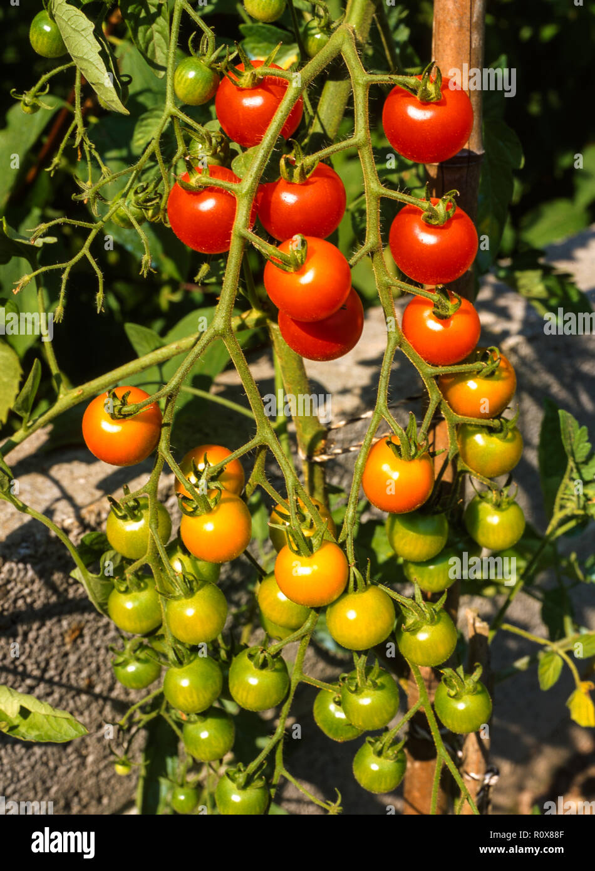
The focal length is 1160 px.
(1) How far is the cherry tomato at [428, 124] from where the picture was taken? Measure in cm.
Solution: 38.2 cm
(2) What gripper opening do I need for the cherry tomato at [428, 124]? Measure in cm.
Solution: 3.0 cm
